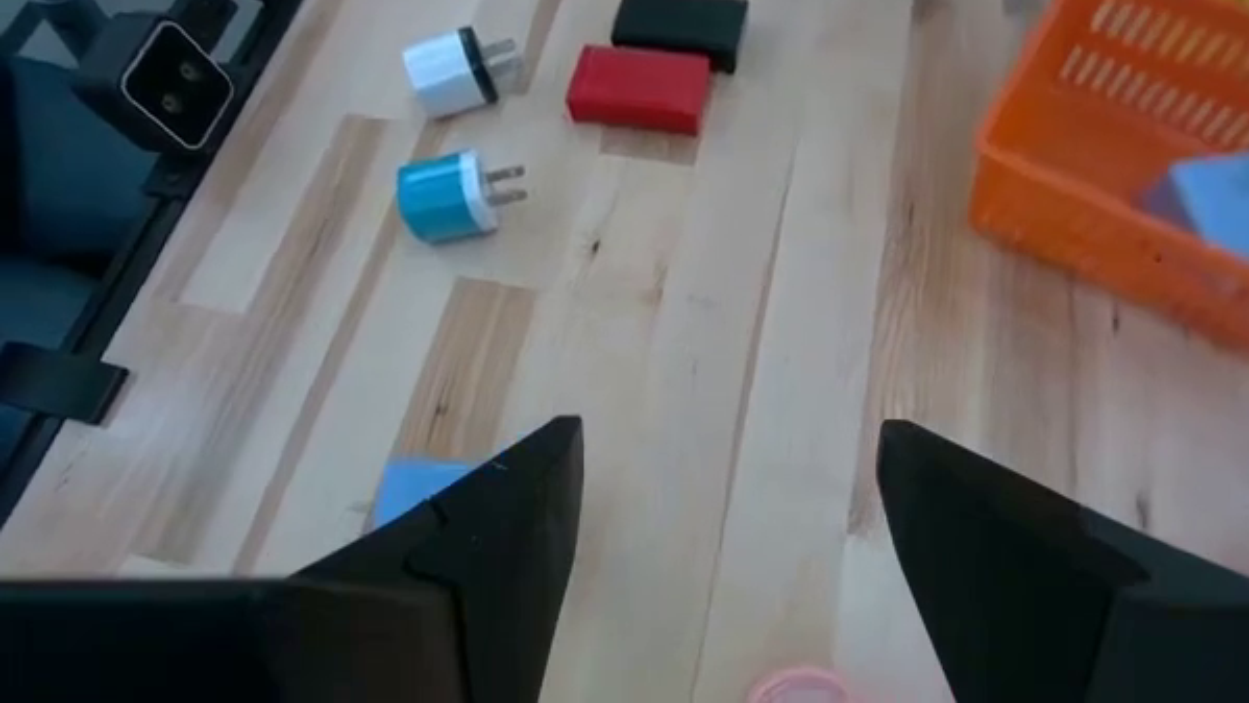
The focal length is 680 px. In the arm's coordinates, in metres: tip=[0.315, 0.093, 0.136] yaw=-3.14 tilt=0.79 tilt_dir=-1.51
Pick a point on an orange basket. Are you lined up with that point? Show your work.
Orange basket: pixel (1160, 78)
Spot straight below the gripper: (718, 554)
Error right in the image ≈ 0.192 m
Error up in the image ≈ 0.191 m
Image right, in the arm's axes = (cos(yaw), sin(yaw)) = (cos(-3.14), sin(-3.14)) = (-1.000, -0.002)
Image up, in the arm's axes = (-sin(yaw), cos(yaw)) = (0.002, -1.000)
Move = error right · image right + error up · image up = 0.192 · (-1.000, -0.002) + 0.191 · (0.002, -1.000) = (-0.192, -0.191) m
New position = tip + move = (0.315, 0.093) + (-0.192, -0.191) = (0.123, -0.098) m
Length of the move = √((-0.192)² + (-0.191)²) = 0.271 m
Lined up (within 0.02 m)? 0.271 ≥ 0.02, so no
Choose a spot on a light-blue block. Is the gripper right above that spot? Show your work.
Light-blue block: pixel (1235, 199)
Spot straight below the gripper: (718, 554)
Error right in the image ≈ 0.197 m
Error up in the image ≈ 0.124 m
Image right, in the arm's axes = (cos(yaw), sin(yaw)) = (cos(-3.14), sin(-3.14)) = (-1.000, -0.002)
Image up, in the arm's axes = (-sin(yaw), cos(yaw)) = (0.002, -1.000)
Move = error right · image right + error up · image up = 0.197 · (-1.000, -0.002) + 0.124 · (0.002, -1.000) = (-0.197, -0.124) m
New position = tip + move = (0.315, 0.093) + (-0.197, -0.124) = (0.118, -0.031) m
Length of the move = √((-0.197)² + (-0.124)²) = 0.233 m
Lined up (within 0.02 m)? 0.233 ≥ 0.02, so no
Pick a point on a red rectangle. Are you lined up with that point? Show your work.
Red rectangle: pixel (637, 88)
Spot straight below the gripper: (718, 554)
Error right in the image ≈ -0.033 m
Error up in the image ≈ 0.200 m
Image right, in the arm's axes = (cos(yaw), sin(yaw)) = (cos(-3.14), sin(-3.14)) = (-1.000, -0.002)
Image up, in the arm's axes = (-sin(yaw), cos(yaw)) = (0.002, -1.000)
Move = error right · image right + error up · image up = -0.033 · (-1.000, -0.002) + 0.200 · (0.002, -1.000) = (0.033, -0.200) m
New position = tip + move = (0.315, 0.093) + (0.033, -0.200) = (0.348, -0.107) m
Length of the move = √(0.033² + (-0.200)²) = 0.203 m
Lined up (within 0.02 m)? 0.203 ≥ 0.02, so no
